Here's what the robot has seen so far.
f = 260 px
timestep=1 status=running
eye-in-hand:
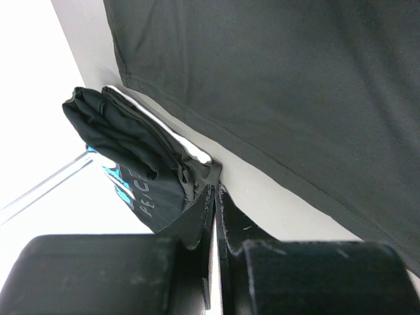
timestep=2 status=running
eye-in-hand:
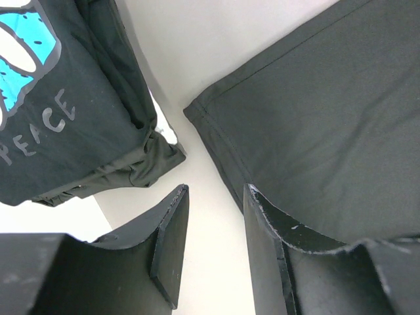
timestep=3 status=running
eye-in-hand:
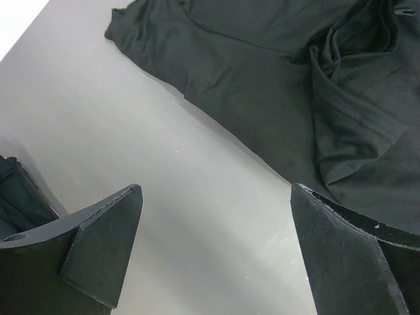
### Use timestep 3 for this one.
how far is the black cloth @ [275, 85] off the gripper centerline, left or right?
For the fingers to line up with the black cloth @ [275, 85], the hand should shift 2.5 inches right.

